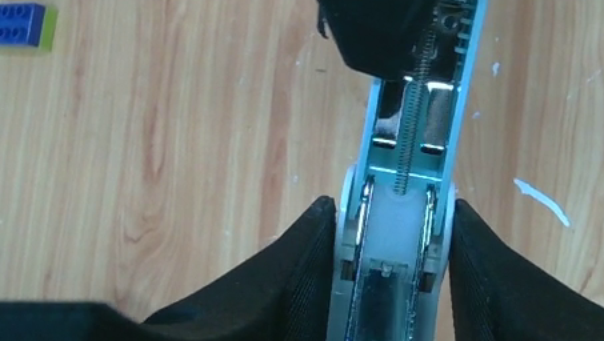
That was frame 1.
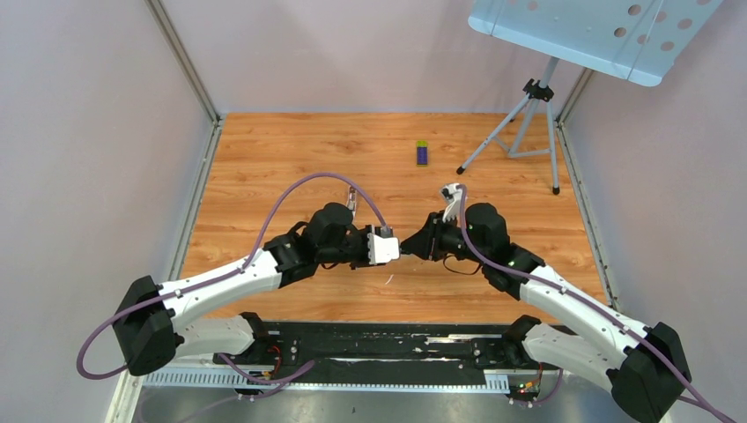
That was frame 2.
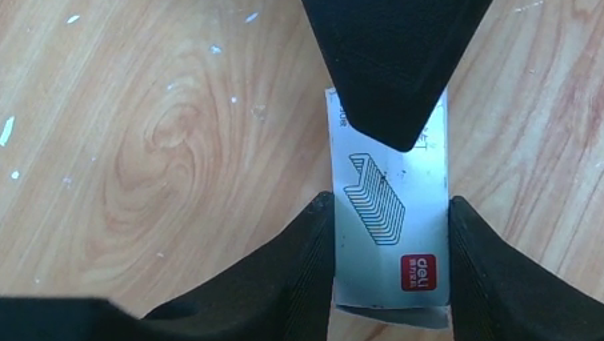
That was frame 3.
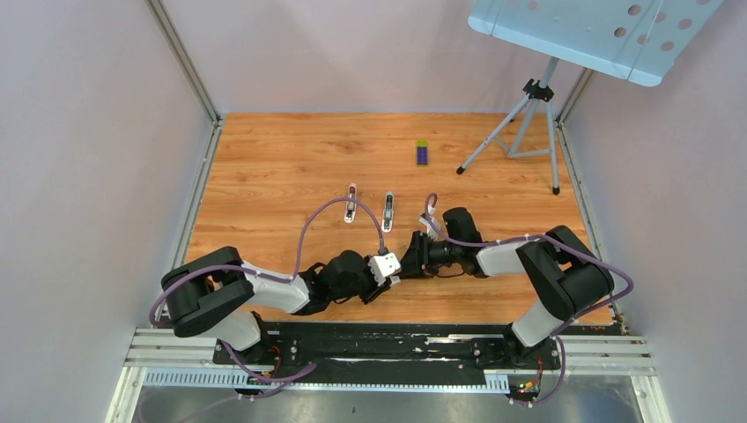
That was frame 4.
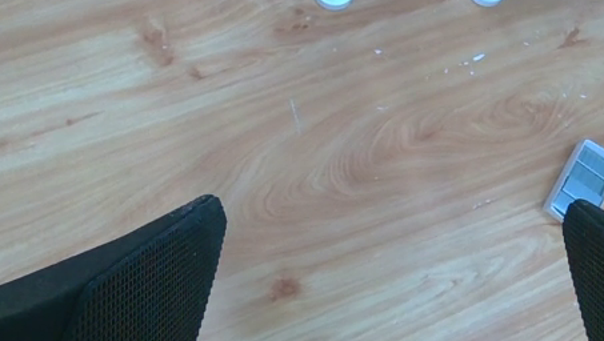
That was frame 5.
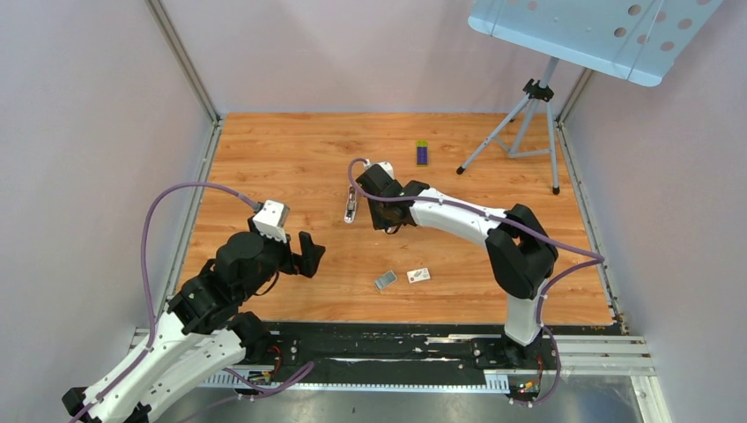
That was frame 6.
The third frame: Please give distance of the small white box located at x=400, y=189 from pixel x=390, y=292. The direct distance between the small white box located at x=400, y=189 and pixel x=390, y=292 works out to 2.4 cm.
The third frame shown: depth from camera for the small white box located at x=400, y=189 Relative to the camera, the small white box located at x=400, y=189 sits at a depth of 13.5 cm.
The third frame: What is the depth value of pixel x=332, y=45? The camera is separated from pixel x=332, y=45 by 9.6 cm.
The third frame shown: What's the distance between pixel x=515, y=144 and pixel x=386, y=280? The vector from pixel x=515, y=144 to pixel x=386, y=280 has a length of 5.3 cm.
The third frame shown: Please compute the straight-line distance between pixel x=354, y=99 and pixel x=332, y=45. Between pixel x=354, y=99 and pixel x=332, y=45, the distance is 1.0 cm.
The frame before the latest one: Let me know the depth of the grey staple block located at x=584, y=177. The distance from the camera to the grey staple block located at x=584, y=177 is 34.9 cm.
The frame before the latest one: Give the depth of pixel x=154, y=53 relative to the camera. Pixel x=154, y=53 lies at roughly 37.0 cm from the camera.
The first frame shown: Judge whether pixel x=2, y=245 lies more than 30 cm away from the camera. yes
